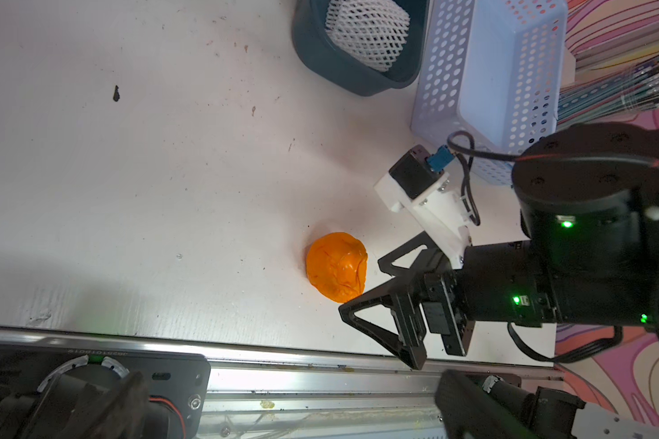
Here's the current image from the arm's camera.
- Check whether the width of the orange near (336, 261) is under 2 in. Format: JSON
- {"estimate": false}
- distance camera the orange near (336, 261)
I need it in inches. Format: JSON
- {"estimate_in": 12.7}
